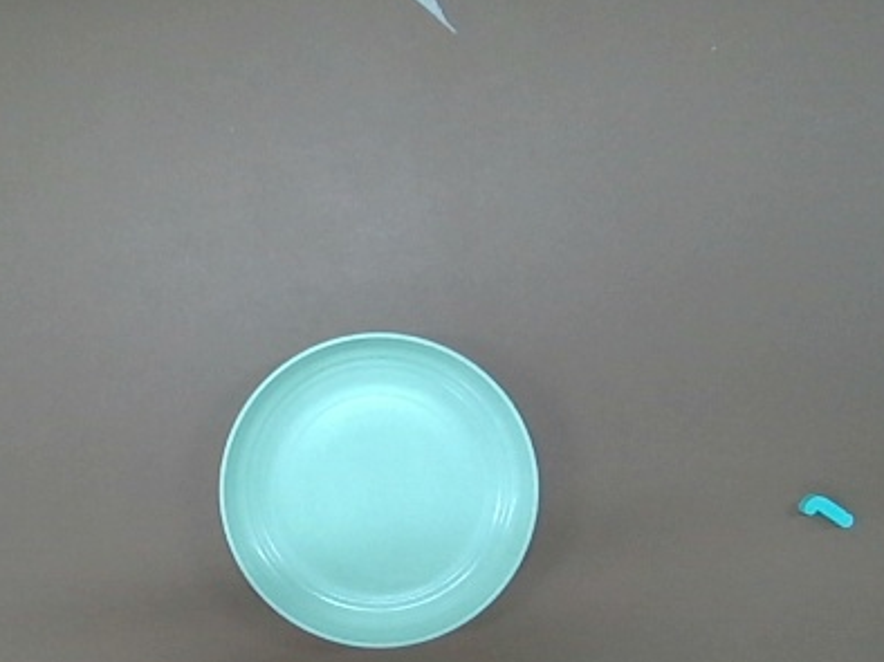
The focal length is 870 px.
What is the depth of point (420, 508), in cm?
56.0
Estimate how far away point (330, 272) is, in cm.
55.2
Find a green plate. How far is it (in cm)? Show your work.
Location: (378, 465)
Endpoints: (221, 491), (537, 491)
Apparent size = 537 − 221 = 316 px
Real size ≈ 19.7 cm
Distance from the camera = focal length × real size / apparent size = 870 × 19.7 / 316 = 54.2 cm
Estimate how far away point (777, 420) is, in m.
0.55
